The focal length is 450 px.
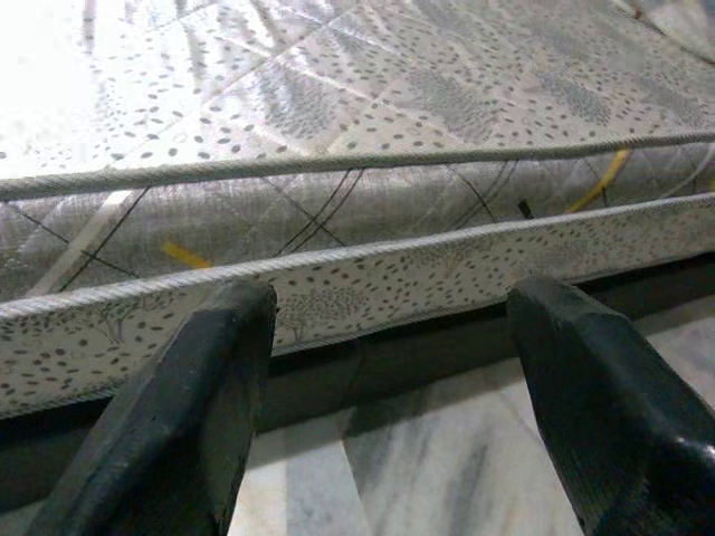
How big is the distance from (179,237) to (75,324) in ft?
0.29

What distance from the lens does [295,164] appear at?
1.021 ft

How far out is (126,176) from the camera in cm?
27.4

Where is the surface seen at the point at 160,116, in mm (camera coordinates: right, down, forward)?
(-139, -102, 317)

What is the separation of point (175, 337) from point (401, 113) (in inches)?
13.72

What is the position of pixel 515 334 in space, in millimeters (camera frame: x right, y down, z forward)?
(35, 16, 102)

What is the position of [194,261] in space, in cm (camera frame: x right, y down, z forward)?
(-10.8, -0.1, 30.1)

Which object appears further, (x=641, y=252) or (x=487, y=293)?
(x=641, y=252)

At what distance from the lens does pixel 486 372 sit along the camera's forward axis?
740 mm

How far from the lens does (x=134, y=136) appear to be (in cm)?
29.9

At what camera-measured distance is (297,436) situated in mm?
611

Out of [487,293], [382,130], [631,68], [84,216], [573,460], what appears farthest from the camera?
[631,68]

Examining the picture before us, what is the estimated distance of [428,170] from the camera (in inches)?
13.82

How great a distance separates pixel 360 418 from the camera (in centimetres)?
64.8

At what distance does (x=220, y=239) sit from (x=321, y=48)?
0.758ft

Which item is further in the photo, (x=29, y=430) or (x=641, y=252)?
(x=641, y=252)

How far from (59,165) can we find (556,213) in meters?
0.40

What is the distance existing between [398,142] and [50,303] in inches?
10.24

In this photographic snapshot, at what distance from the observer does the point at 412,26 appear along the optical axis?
19.83 inches

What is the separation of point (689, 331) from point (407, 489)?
2.168ft

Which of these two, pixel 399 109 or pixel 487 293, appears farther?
pixel 487 293

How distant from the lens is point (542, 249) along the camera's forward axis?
46.4cm

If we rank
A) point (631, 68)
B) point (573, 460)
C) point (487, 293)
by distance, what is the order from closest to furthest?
1. point (573, 460)
2. point (487, 293)
3. point (631, 68)
